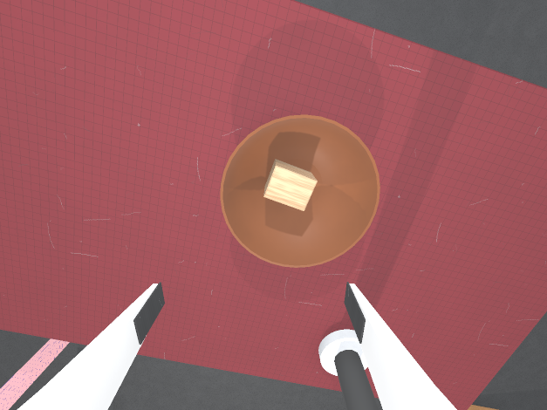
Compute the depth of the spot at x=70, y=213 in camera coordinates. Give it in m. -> 0.342 m.
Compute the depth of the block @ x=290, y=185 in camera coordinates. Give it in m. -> 0.273 m.
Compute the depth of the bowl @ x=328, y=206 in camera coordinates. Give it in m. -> 0.330 m.
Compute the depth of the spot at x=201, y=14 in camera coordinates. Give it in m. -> 0.265 m.
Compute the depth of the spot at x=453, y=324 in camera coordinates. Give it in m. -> 0.414 m.
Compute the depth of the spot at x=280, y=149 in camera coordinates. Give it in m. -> 0.304 m.
